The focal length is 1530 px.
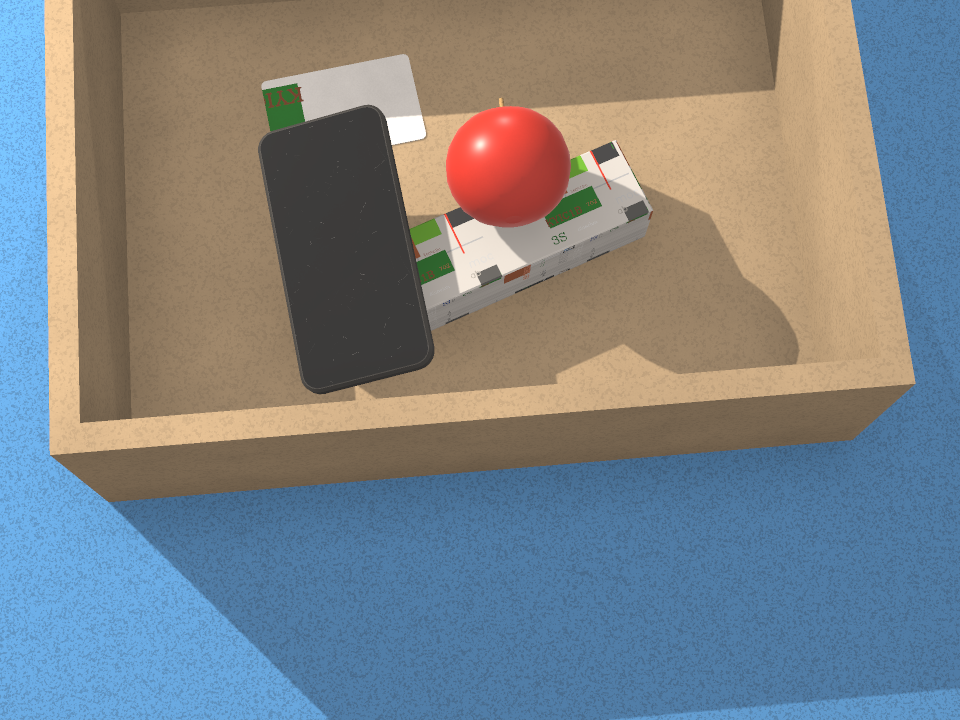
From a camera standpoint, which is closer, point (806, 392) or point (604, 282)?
point (806, 392)

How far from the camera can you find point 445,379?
829 mm

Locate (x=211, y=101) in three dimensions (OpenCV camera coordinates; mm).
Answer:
(-153, -147, 872)

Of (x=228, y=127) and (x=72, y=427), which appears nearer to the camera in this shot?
(x=72, y=427)

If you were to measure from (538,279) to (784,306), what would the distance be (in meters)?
0.14

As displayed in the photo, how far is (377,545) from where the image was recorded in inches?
31.80

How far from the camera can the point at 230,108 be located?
871 millimetres

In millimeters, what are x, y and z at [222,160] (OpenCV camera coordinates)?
(-145, -113, 862)

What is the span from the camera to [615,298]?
843 mm

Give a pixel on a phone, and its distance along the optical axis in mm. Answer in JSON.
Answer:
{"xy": [345, 250], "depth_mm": 790}

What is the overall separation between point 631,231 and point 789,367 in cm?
15.3

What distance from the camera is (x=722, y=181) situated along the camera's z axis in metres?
0.86

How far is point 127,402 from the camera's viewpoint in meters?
0.81

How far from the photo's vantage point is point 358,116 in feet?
2.64

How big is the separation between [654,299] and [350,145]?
0.613ft

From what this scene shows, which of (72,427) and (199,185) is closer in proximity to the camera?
(72,427)

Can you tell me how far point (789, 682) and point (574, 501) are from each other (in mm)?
145

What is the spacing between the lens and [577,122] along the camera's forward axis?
87.1 centimetres
